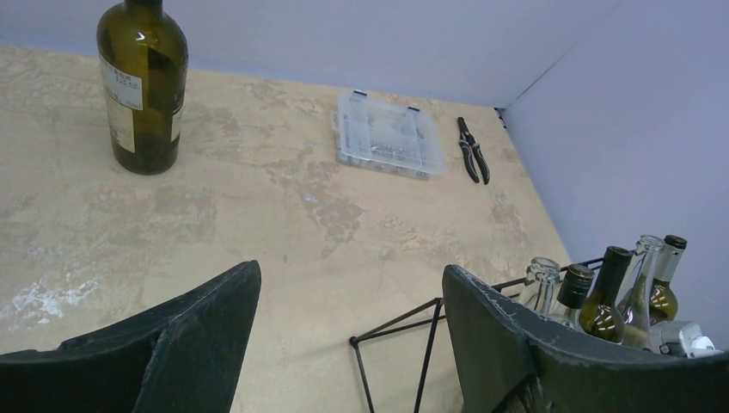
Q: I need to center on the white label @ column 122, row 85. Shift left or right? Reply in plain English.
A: I'd say left.
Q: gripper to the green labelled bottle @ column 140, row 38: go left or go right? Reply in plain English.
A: That's left.
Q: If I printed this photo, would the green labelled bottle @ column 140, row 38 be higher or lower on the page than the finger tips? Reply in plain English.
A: The green labelled bottle @ column 140, row 38 is higher in the photo.
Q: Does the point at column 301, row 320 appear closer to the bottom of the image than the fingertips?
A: Yes.
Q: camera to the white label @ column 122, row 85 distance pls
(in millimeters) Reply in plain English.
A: That's 346 mm.
